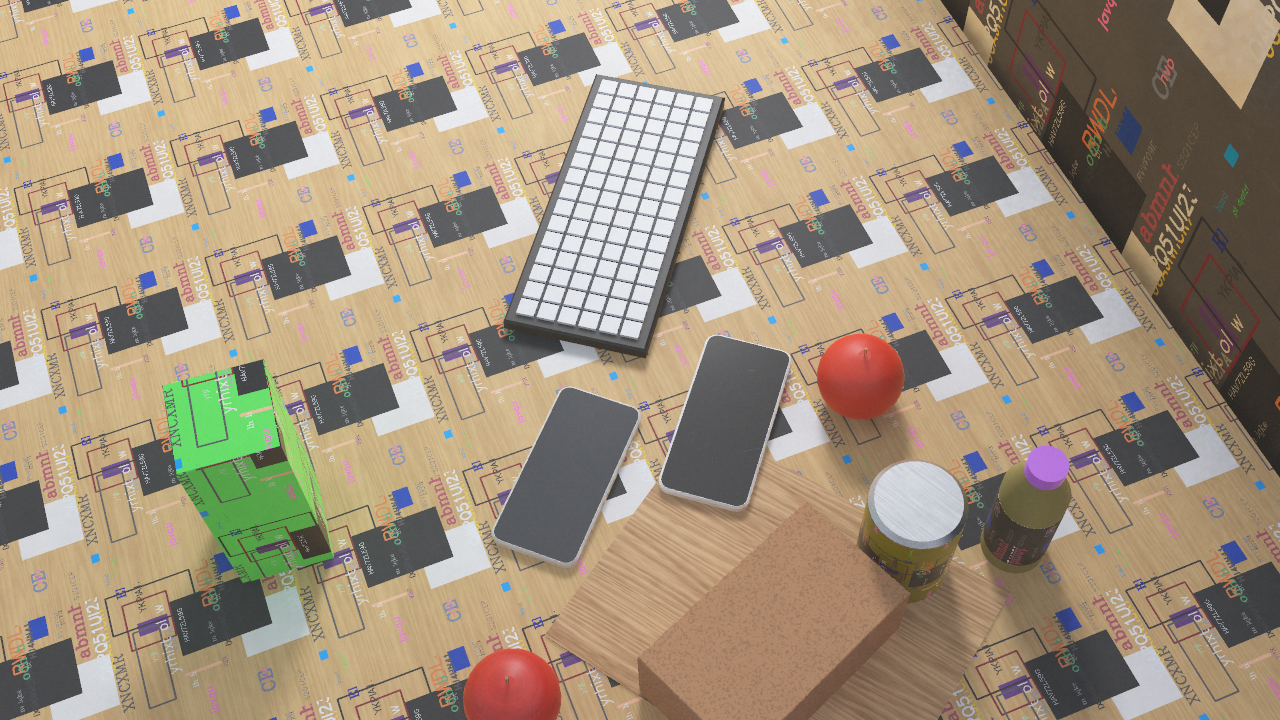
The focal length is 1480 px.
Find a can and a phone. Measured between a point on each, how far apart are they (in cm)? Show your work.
Can: at (914, 524), depth ≈ 108.7 cm
Phone: at (567, 477), depth ≈ 123.0 cm
Gap in the image plane ≈ 26.2 cm
Depth gap = 123.0 - 108.7 = 14.3 cm
Straight-line distance = √(gap in the image plane² + depth gap²) = √(26.2² + 14.3²) = 29.8 cm
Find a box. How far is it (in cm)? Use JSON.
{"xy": [247, 470], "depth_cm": 105.7}
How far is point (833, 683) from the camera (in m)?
1.10
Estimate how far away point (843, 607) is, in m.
1.09
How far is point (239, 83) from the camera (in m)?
1.48
